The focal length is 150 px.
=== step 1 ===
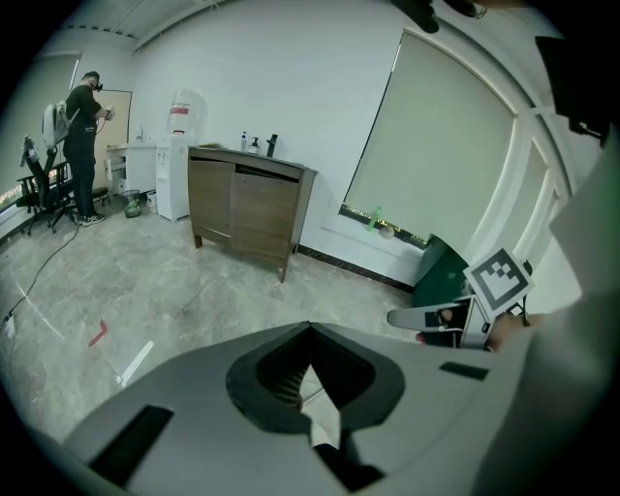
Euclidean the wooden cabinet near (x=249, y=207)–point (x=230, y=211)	13 centimeters
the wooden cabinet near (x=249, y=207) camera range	78 centimeters
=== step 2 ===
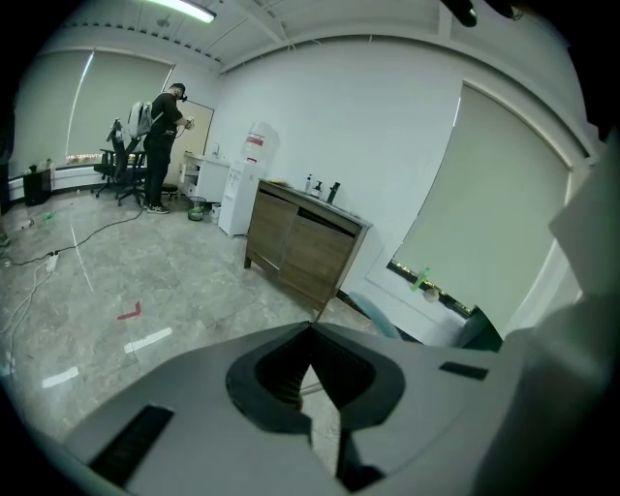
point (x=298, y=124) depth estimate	124 centimeters
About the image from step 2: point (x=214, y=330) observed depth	68 centimeters
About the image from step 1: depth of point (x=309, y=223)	129 centimeters
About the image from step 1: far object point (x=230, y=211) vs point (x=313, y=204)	Point (x=313, y=204)
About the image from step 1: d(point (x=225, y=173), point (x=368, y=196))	115 centimeters
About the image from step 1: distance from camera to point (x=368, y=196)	124 centimeters
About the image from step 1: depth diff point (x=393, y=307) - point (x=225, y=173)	43 centimeters
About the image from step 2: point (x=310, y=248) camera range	87 centimeters
